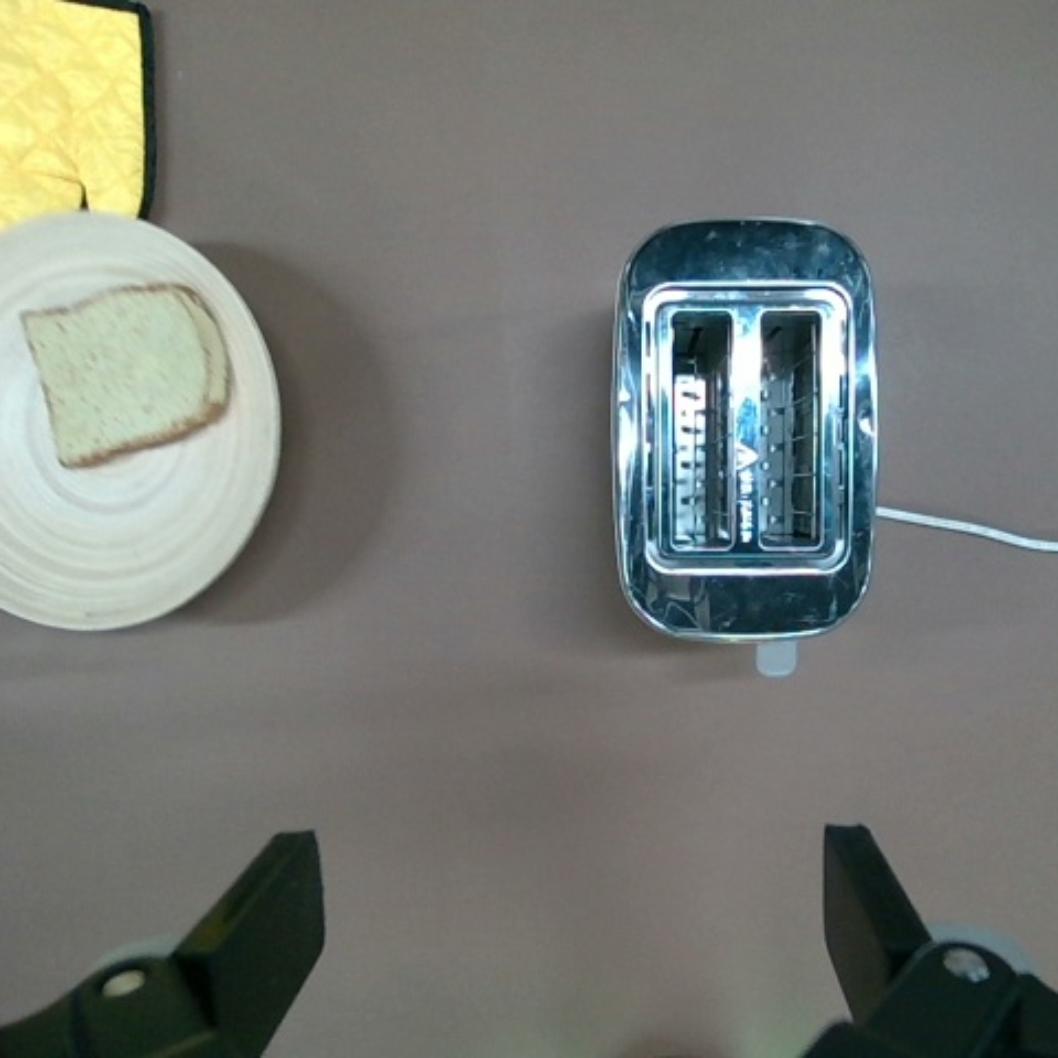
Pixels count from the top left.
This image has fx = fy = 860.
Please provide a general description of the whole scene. The photo shows a brownish surface viewed from above, with a shiny metallic two-slot toaster on the right and sliced bread on a pale round plate on the left. Part of a yellow quilted fabric item with dark trim appears in the upper left corner. Two dark gripper fingers extend into view from the bottom corners.
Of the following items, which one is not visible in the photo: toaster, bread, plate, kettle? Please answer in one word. Kettle
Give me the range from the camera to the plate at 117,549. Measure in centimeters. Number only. 66.9
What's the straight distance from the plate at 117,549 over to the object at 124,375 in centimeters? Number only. 13.7
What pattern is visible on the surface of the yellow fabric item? The yellow fabric has a quilted pattern of stitched diamond shapes.
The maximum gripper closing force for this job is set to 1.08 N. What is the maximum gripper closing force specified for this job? 1.08 N
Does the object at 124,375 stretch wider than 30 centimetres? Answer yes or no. no
